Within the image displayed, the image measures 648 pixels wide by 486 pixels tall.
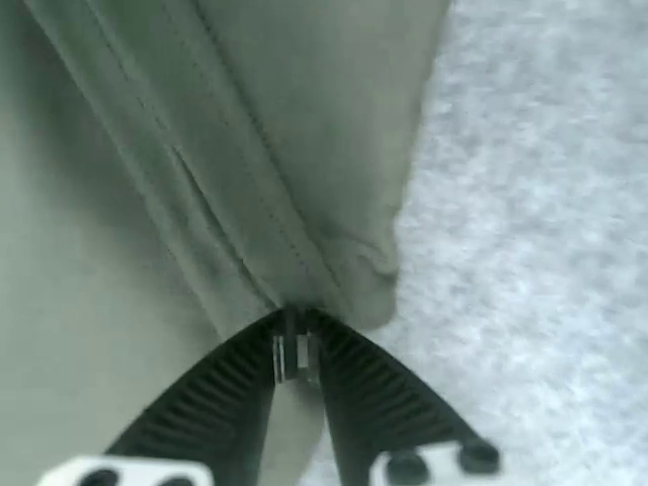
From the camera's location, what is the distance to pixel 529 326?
0.141 meters

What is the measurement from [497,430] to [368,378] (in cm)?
10.4

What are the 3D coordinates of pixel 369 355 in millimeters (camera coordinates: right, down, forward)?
(13, 28, 109)

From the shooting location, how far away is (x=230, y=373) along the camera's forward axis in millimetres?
104

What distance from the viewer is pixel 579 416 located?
6.87 inches

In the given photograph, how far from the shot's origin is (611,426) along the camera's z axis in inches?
7.11

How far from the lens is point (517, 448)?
0.617 feet

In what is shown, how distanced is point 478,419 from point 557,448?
1.87 inches

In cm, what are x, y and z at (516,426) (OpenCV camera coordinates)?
(7.7, 7.2, 17.7)

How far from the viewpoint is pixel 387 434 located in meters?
0.087

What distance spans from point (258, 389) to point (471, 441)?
4.7 cm

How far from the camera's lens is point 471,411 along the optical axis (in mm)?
168

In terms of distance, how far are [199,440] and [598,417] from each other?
160mm

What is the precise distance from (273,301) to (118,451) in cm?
6.9

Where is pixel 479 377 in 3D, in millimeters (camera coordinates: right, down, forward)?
(55, 47, 156)

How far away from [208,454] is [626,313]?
125mm

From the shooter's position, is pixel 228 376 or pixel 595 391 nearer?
pixel 228 376

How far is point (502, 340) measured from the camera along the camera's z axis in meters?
0.144

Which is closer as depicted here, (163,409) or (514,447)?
(163,409)

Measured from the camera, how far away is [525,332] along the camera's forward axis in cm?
14.2
